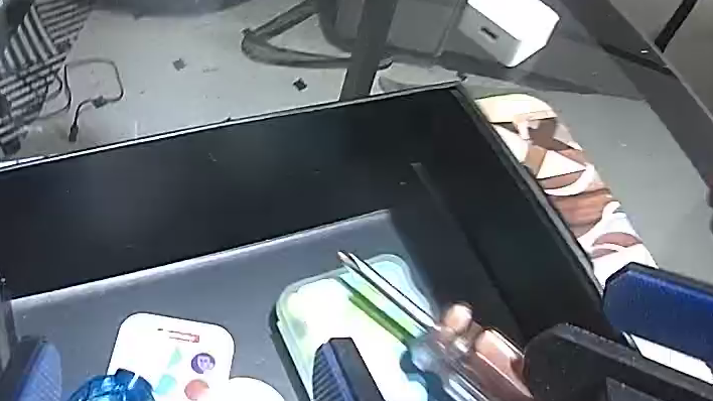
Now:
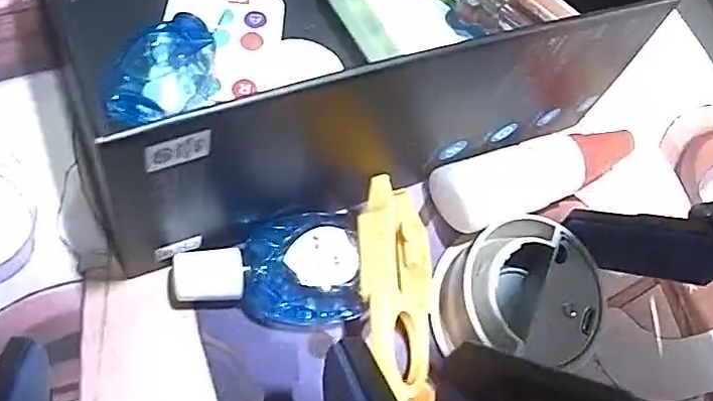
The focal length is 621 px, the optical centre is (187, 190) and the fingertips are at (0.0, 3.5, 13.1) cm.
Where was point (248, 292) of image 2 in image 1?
out of view
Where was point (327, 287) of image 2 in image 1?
out of view
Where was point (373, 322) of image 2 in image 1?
out of view
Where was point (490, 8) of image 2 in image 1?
[445, 366]
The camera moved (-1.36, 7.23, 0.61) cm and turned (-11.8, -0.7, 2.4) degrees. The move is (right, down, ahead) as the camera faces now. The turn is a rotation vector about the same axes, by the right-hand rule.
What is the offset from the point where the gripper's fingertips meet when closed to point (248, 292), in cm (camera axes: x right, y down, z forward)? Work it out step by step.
In image 1: out of view, so can't triangulate
Estimated depth ≈ 16.2 cm
Right of the camera = (x − centre x) × depth ÷ focal length = (248 − 187) × 16.2 ÷ 621 = 1.6 cm
Down from the camera = (y − centre y) × depth ÷ focal length = (292 − 190) × 16.2 ÷ 621 = 2.7 cm
Offset = (right, down, depth) − fingertips = (1.6, 2.7, 16.2) − (0.0, 3.5, 13.1) = (1.6, -0.8, 3.1) cm
Would closing now pinch that exact spot? no
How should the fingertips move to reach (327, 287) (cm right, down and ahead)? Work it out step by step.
In image 1: out of view, so can't triangulate
Estimated depth ≈ 15.7 cm
Right of the camera = (x − centre x) × depth ÷ focal length = (327 − 187) × 15.7 ÷ 621 = 3.5 cm
Down from the camera = (y − centre y) × depth ÷ focal length = (287 − 190) × 15.7 ÷ 621 = 2.5 cm
Offset = (right, down, depth) − fingertips = (3.5, 2.5, 15.7) − (0.0, 3.5, 13.1) = (3.5, -1.0, 2.6) cm
Would closing now pinch that exact spot? no
